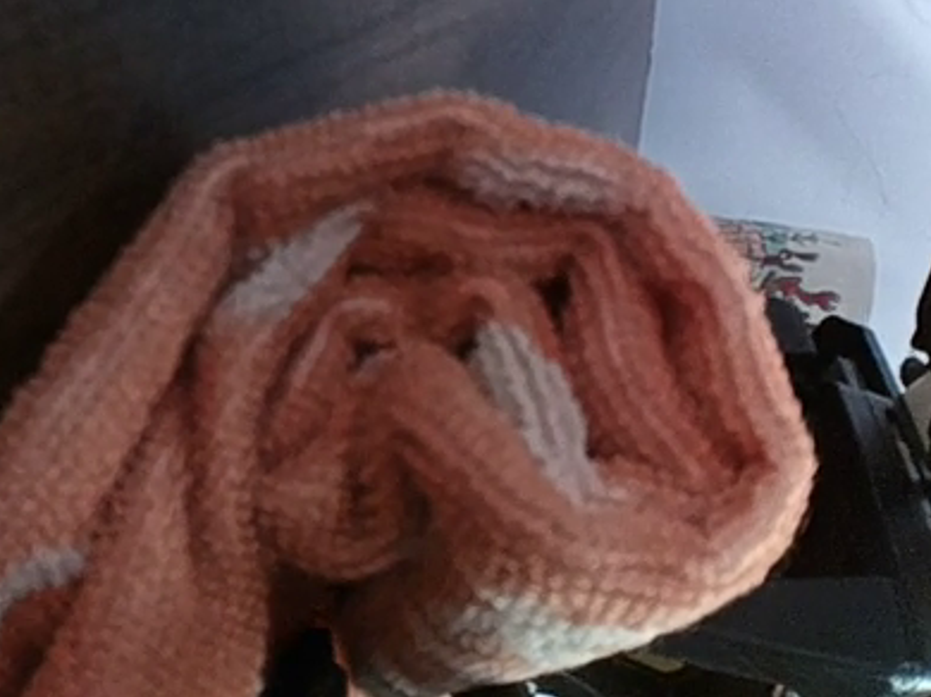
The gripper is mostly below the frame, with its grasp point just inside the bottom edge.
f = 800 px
Q1. To reach the orange towel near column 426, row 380, how far do I go left or right, up or down, forward or back? Reply in plain English.
A1. Estimate: 0.2 cm right, 5.1 cm up and 1.0 cm back.

